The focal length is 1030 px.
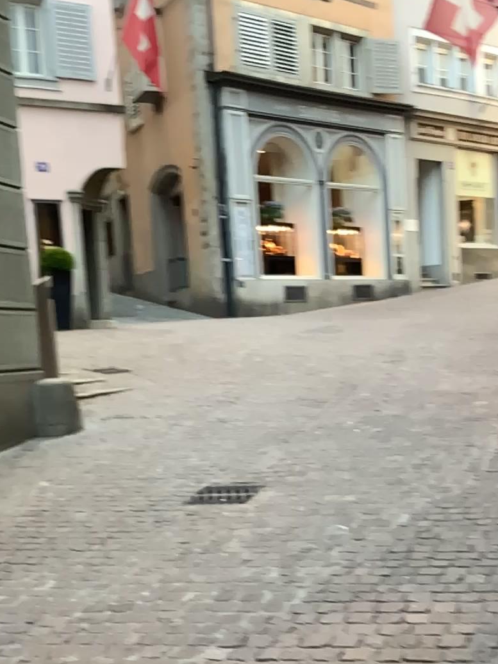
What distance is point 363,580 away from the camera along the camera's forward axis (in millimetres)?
3878

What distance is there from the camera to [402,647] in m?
3.15

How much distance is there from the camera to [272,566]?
417cm

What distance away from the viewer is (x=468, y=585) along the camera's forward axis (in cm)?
369

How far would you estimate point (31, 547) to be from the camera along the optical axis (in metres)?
4.85

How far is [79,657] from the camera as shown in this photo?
3.36 meters

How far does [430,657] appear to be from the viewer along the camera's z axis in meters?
3.05
